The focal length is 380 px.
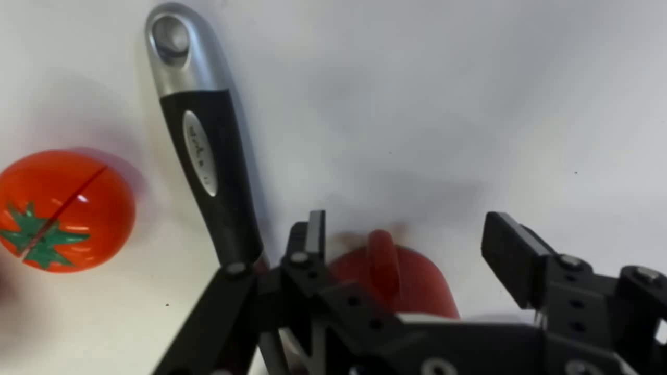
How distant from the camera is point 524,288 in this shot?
0.134 metres

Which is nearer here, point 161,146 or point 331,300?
point 331,300

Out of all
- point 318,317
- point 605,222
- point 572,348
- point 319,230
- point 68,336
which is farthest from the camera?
point 68,336

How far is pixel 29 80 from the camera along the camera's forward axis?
170mm

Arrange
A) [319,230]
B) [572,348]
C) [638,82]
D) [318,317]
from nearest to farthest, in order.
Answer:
[572,348]
[318,317]
[319,230]
[638,82]

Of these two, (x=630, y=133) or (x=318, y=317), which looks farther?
(x=630, y=133)

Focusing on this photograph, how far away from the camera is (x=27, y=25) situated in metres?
0.158

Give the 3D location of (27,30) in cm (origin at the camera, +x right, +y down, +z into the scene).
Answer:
(-12.7, -6.5, 15.9)

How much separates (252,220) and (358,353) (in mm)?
114

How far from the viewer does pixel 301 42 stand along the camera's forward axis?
0.160 metres

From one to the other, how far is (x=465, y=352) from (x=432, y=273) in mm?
129

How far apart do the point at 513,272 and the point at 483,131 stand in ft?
0.229

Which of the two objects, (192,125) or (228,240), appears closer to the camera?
(192,125)

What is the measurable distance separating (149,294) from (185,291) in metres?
0.023

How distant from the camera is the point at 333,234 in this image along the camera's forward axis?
8.41 inches

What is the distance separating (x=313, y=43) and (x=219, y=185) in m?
0.074

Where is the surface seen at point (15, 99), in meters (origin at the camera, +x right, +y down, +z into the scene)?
(-0.144, -0.040, 0.174)

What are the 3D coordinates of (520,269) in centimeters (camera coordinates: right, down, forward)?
(6.7, 2.9, 13.7)

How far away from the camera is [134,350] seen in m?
0.268

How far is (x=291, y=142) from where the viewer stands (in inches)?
7.26

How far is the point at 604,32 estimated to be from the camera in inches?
6.18

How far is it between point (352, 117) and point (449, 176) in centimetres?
5.9

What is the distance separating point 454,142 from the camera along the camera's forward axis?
0.602ft
